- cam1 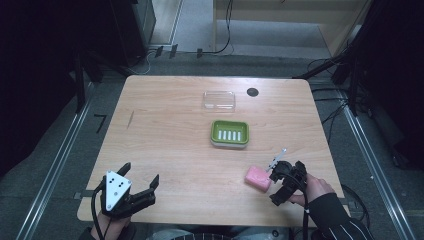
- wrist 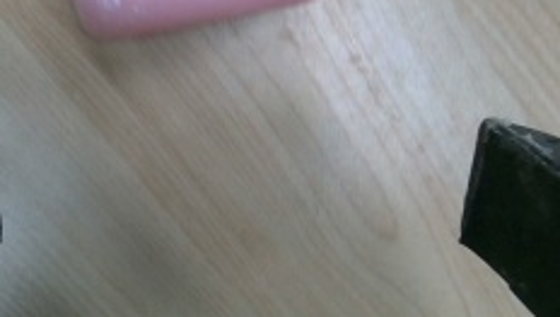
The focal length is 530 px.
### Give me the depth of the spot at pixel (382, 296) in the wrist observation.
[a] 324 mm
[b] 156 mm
[b] 156 mm

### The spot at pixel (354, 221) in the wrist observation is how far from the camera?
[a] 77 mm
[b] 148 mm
[b] 148 mm

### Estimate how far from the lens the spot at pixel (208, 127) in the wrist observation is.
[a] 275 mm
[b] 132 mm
[b] 132 mm

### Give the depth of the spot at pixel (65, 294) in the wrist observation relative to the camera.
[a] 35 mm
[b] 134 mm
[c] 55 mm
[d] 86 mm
[b] 134 mm

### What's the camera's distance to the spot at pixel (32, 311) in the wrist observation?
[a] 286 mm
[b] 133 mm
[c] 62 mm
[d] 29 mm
[b] 133 mm

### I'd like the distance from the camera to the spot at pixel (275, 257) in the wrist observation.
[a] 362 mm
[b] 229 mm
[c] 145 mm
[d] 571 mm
[c] 145 mm

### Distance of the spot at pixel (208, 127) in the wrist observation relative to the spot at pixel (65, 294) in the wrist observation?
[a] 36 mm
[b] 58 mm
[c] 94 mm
[b] 58 mm

